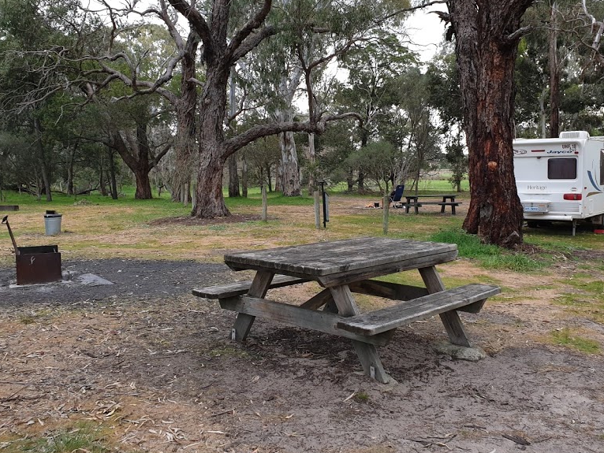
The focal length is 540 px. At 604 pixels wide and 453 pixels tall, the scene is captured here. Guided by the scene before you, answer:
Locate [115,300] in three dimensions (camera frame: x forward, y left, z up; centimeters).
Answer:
(609, 202, -80)

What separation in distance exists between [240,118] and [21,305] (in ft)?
101

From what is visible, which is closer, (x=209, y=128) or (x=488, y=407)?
(x=488, y=407)

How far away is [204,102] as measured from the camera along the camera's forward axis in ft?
55.8

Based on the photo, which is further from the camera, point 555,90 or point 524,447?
point 555,90

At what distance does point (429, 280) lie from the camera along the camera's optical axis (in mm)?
4432

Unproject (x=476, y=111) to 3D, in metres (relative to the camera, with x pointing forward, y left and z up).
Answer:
(9.90, -3.27, 2.15)

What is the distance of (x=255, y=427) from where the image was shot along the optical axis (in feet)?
9.75

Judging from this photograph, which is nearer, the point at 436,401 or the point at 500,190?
the point at 436,401

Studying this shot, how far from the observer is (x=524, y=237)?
474 inches

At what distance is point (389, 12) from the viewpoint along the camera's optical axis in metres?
18.2

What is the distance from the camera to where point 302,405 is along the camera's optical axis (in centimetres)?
324

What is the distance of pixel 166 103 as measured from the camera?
1288 inches

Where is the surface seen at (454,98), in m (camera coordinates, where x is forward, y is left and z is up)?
(30.02, -8.64, 7.27)

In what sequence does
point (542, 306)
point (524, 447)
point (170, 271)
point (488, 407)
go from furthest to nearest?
point (170, 271)
point (542, 306)
point (488, 407)
point (524, 447)

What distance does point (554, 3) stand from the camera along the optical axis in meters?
15.9

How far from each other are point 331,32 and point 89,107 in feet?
58.3

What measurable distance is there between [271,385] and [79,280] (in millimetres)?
4574

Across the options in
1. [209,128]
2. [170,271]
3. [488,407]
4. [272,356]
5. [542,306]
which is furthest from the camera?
[209,128]

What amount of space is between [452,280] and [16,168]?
30.5 m

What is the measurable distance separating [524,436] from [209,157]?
49.3 ft

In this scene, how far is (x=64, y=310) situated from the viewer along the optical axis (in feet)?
18.8

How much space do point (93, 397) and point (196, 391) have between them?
61 centimetres
